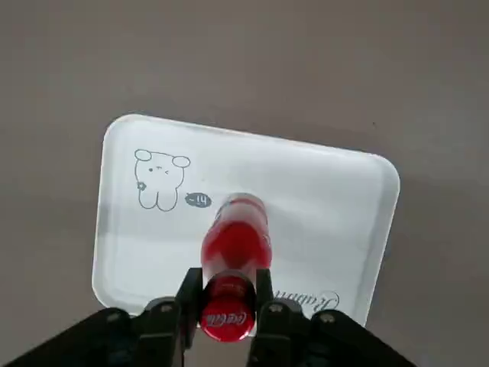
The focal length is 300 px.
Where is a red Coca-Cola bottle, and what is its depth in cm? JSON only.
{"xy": [237, 248], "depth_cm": 18.7}
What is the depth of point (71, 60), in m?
0.303
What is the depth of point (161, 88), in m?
0.304
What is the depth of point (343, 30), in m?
0.290
